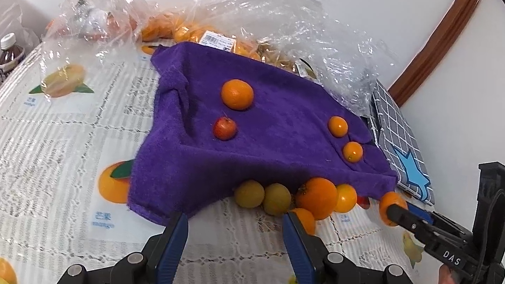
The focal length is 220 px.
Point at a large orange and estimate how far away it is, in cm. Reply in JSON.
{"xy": [317, 195], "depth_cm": 18.3}
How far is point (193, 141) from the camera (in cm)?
19.2
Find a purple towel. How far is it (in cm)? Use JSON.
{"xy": [182, 170], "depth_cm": 14.8}
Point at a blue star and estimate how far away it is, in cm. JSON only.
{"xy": [416, 178], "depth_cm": 36.1}
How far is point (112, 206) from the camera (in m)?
0.14
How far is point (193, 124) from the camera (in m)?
0.22
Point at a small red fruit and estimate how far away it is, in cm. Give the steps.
Pixel: (223, 127)
Edge pixels: (214, 123), (235, 134)
Span in pixels = √((235 − 214)² + (134 − 123)²) = 24 px
Real span ≈ 2.4 cm
Distance = focal length × real span ÷ span in pixels = 220 × 2.4 ÷ 24 = 22.0 cm
